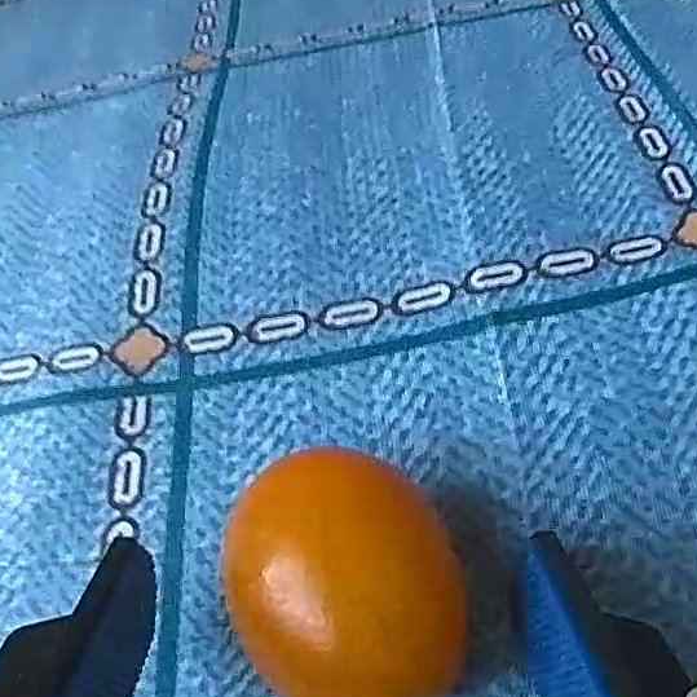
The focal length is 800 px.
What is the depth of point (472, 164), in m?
0.19
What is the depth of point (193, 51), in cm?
26.4
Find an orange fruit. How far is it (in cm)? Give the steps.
Location: (343, 589)
Opposite edges: (238, 639), (449, 534)
Apparent size = √((449 - 238)² + (639 - 534)²) = 236 px
True size ≈ 3.3 cm
Depth = focal length × true size / apparent size = 800 × 3.3 / 236 = 11.2 cm
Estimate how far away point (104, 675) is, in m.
0.09
